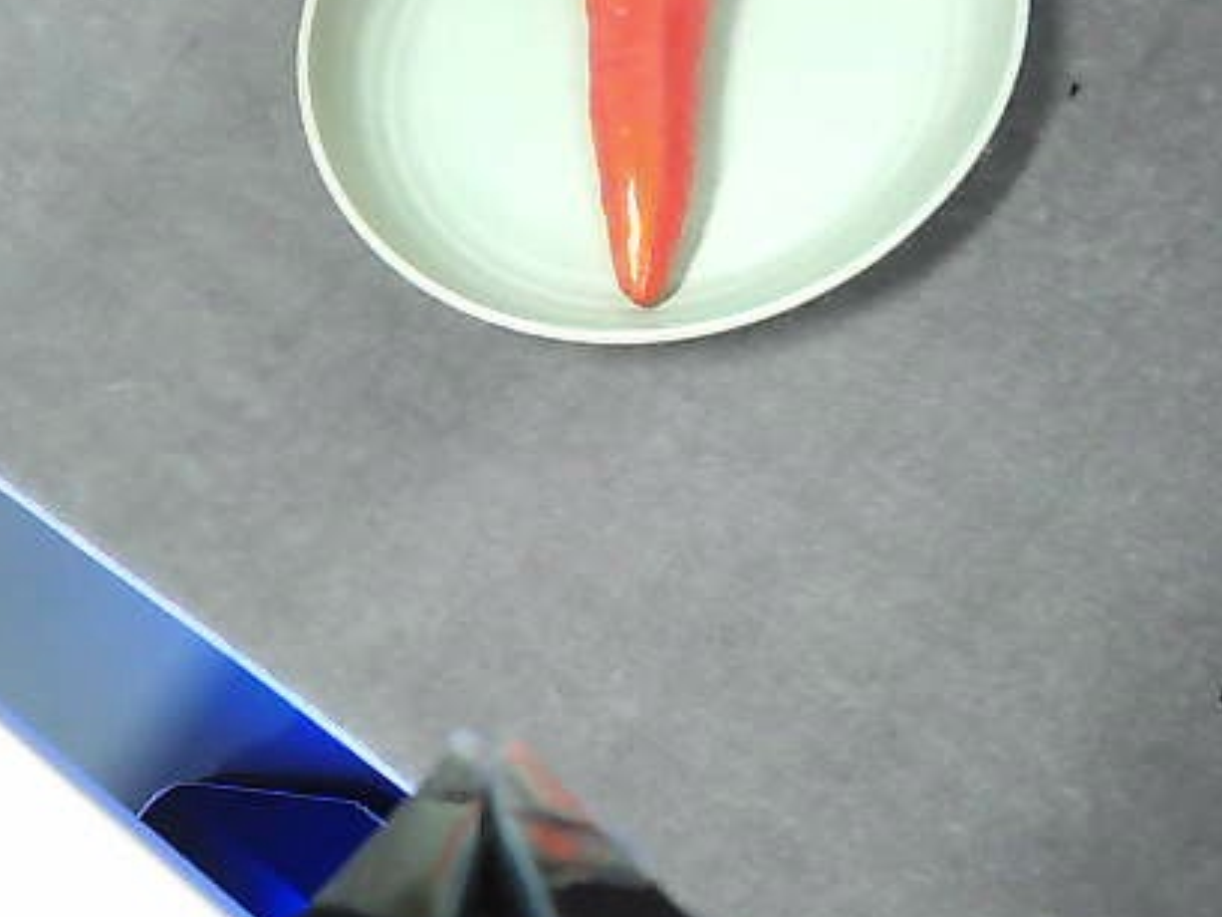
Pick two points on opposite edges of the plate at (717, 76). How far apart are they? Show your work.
Actual size ~ 19.3 cm
Edges: (300, 76), (1014, 76)
Apparent size = 1014 - 300 = 714 px
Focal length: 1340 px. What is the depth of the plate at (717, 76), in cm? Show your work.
Depth = focal length * actual size / apparent size = 1340 * 19.3 / 714 = 36.2 cm
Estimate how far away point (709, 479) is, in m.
0.352
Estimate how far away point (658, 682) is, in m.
0.338
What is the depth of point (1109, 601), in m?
0.321
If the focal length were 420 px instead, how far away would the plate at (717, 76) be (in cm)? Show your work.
Depth = focal length * actual size / apparent size = 420 * 19.3 / 714 = 11.4 cm
